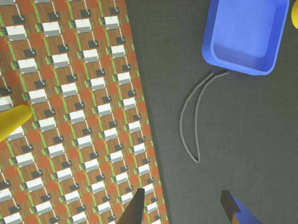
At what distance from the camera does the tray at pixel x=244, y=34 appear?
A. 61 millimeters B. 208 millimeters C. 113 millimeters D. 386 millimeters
D. 386 millimeters
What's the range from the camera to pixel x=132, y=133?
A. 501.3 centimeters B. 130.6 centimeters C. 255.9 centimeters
B. 130.6 centimeters
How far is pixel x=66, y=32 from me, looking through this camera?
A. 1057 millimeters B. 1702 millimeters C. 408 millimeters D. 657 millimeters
A. 1057 millimeters
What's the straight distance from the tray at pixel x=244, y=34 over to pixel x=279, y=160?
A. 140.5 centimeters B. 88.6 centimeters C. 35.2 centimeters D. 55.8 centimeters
C. 35.2 centimeters
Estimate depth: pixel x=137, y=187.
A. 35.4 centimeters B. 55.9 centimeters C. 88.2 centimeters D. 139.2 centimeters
D. 139.2 centimeters
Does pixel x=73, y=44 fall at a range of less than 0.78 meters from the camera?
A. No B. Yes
A. No
